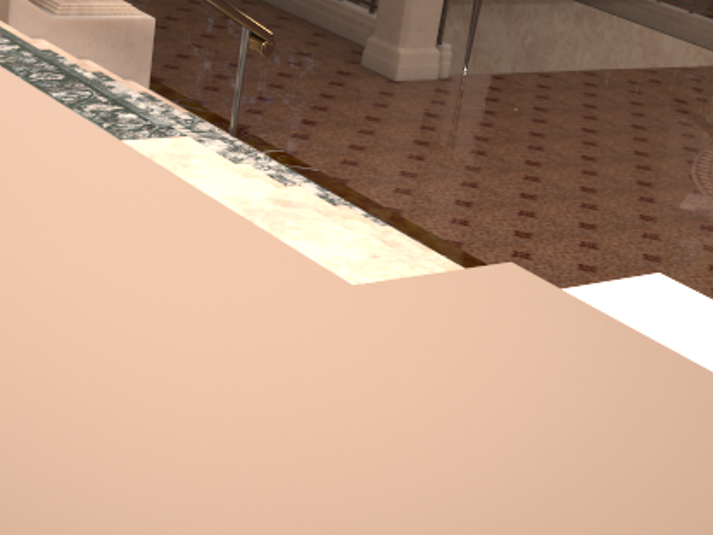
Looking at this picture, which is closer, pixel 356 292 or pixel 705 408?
pixel 705 408

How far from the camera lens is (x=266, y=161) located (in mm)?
7688

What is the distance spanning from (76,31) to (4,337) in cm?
474

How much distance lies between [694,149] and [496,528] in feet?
27.2

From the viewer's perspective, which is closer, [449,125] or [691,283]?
[691,283]

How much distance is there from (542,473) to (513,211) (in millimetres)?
5447

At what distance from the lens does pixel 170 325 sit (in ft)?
15.4

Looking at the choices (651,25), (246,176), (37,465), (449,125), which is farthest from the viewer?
(651,25)

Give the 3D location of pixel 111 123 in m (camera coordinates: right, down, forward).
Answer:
(-1.03, -0.60, 6.53)

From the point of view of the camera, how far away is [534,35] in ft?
56.7

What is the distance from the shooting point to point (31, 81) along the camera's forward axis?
6924mm

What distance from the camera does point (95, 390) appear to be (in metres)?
4.20

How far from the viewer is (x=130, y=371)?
14.2 feet

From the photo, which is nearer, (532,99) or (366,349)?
(366,349)

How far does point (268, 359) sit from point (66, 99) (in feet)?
8.58

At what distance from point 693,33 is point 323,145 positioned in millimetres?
6736

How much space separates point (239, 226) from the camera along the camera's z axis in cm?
560

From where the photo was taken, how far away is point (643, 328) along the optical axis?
5.71m

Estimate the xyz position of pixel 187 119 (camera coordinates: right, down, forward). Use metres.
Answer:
(-0.89, -0.77, 8.14)

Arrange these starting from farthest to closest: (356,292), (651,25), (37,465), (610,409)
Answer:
(651,25) > (356,292) > (610,409) > (37,465)

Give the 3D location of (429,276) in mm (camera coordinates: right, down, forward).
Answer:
(259, 36, 5424)

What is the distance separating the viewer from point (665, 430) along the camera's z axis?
4528mm

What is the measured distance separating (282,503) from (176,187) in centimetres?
236
